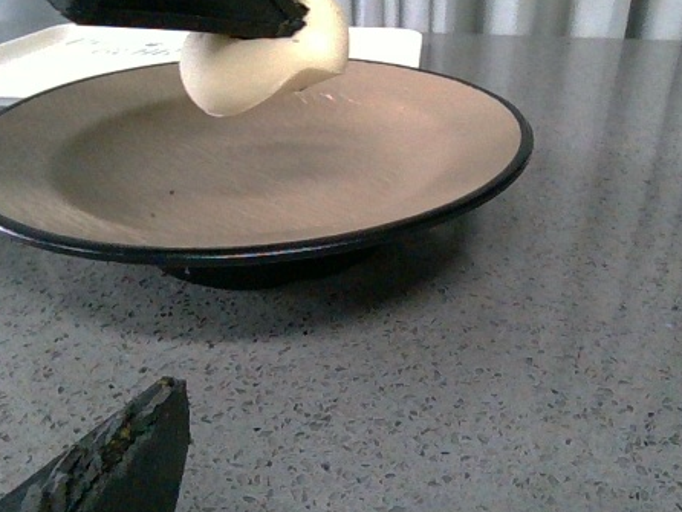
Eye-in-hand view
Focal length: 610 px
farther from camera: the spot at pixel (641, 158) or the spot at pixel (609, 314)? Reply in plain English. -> Of the spot at pixel (641, 158) and the spot at pixel (609, 314), the one farther from the camera is the spot at pixel (641, 158).
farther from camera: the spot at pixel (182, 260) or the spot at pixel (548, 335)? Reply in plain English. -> Of the spot at pixel (182, 260) and the spot at pixel (548, 335), the one farther from the camera is the spot at pixel (548, 335).
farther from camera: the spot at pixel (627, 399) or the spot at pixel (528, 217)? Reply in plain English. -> Of the spot at pixel (627, 399) and the spot at pixel (528, 217), the one farther from the camera is the spot at pixel (528, 217).
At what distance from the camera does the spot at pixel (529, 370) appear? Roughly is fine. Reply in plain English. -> From where the picture was taken, the spot at pixel (529, 370) is about 0.19 meters away.
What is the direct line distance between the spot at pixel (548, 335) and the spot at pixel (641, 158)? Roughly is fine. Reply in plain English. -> Straight-line distance, the spot at pixel (548, 335) to the spot at pixel (641, 158): 0.20 meters.
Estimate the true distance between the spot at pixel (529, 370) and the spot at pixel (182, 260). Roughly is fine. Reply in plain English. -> The distance from the spot at pixel (529, 370) to the spot at pixel (182, 260) is 0.11 meters.
